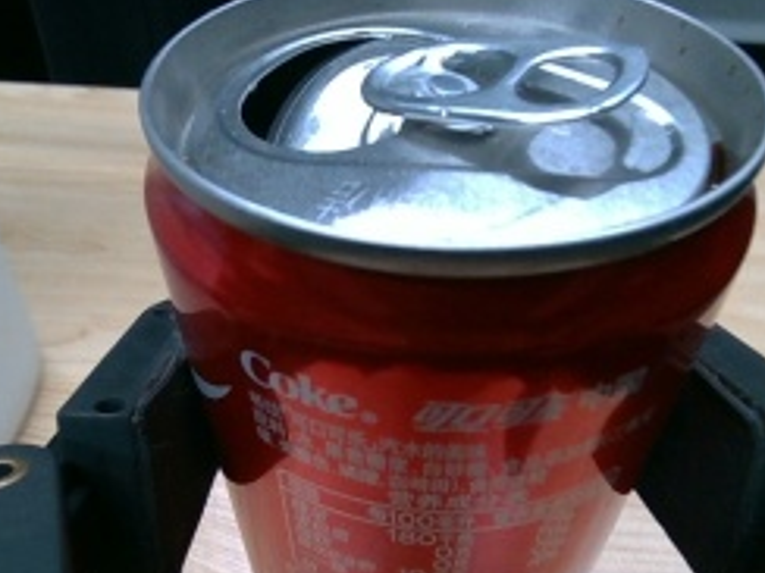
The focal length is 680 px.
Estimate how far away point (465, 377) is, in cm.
6.0
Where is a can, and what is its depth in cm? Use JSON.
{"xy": [453, 258], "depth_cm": 5.5}
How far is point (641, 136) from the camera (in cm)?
7.1
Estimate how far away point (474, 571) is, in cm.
8.0
